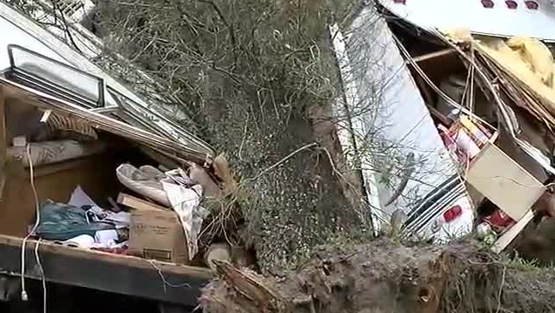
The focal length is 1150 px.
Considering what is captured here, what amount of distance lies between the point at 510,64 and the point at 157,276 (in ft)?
11.5

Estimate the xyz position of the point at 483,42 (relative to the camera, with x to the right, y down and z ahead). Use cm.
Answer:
(172, -95, 957)

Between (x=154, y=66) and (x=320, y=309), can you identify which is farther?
(x=154, y=66)

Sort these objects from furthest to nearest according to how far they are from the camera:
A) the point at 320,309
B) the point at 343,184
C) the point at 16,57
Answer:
the point at 16,57 > the point at 343,184 > the point at 320,309

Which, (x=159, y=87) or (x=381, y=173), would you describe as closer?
(x=381, y=173)

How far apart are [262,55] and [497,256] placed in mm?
2742

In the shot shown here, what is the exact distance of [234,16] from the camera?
7648 millimetres

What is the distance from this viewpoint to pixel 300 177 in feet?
24.1

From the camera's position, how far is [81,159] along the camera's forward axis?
8928mm

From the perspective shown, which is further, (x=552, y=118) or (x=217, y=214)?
(x=552, y=118)

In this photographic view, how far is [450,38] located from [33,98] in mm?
3301

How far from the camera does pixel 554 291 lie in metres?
5.31

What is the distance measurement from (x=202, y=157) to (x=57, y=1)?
3154mm

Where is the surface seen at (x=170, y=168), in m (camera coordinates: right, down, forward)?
(-0.78, 0.09, 8.50)

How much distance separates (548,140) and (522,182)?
93cm

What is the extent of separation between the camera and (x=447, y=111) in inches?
360

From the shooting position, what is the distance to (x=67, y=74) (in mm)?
8910

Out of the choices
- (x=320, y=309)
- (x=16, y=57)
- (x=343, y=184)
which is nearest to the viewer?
(x=320, y=309)

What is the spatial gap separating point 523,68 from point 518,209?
1535 mm

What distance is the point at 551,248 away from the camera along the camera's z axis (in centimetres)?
876

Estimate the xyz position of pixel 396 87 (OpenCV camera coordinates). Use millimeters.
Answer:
(864, -500, 8362)

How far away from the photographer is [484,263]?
5.07m

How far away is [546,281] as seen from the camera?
540 centimetres
